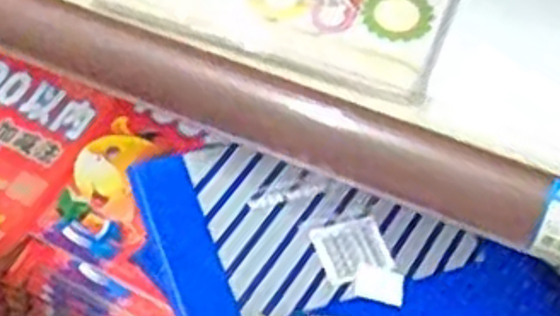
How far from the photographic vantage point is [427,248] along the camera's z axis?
0.511m

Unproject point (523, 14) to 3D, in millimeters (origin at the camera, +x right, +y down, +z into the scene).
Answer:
(108, -64, 454)

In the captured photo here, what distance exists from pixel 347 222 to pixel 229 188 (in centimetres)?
6.2

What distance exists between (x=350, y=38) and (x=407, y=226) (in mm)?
122

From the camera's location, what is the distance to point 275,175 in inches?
19.73

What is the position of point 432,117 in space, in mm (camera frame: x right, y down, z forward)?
(64, -18, 426)

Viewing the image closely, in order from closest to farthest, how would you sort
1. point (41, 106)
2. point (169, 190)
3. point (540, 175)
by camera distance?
1. point (540, 175)
2. point (169, 190)
3. point (41, 106)

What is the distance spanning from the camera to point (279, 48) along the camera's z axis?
438mm

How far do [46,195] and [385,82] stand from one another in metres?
0.310

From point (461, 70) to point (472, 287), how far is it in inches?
4.88

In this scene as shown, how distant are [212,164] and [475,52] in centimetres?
13.7

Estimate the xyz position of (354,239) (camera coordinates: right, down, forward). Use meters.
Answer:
(0.036, 0.040, 0.500)

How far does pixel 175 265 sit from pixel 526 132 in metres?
0.166

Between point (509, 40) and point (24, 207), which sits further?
point (24, 207)

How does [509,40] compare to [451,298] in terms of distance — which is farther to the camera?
[451,298]

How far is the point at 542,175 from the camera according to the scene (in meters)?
0.412

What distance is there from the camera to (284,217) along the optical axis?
49.2 cm

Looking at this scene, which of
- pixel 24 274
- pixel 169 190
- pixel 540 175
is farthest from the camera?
pixel 24 274

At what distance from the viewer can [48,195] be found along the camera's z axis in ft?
2.152

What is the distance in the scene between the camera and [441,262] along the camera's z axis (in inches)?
20.05

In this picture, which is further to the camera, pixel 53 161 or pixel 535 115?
pixel 53 161

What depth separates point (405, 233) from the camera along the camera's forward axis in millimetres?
512

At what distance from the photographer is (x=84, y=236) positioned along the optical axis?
0.641 m
